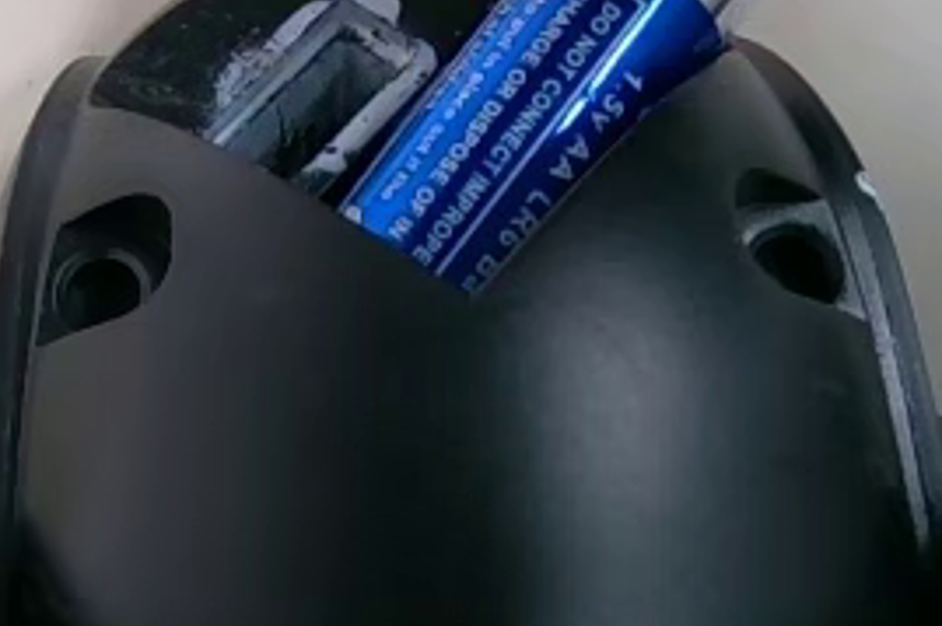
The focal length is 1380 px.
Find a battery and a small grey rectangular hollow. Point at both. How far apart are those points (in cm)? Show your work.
Battery: pixel (600, 22), depth ~ 8.4 cm
Small grey rectangular hollow: pixel (351, 71), depth ~ 8.8 cm
Offset across the image ~ 1.5 cm
Depth offset = 8.8 - 8.4 = 0.4 cm
Total distance = sqrt(offset across the image**2 + depth offset**2) = sqrt(1.5**2 + 0.4**2) = 1.6 cm
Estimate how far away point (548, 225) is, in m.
0.082
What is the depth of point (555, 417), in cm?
7.8
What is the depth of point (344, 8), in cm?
9.0
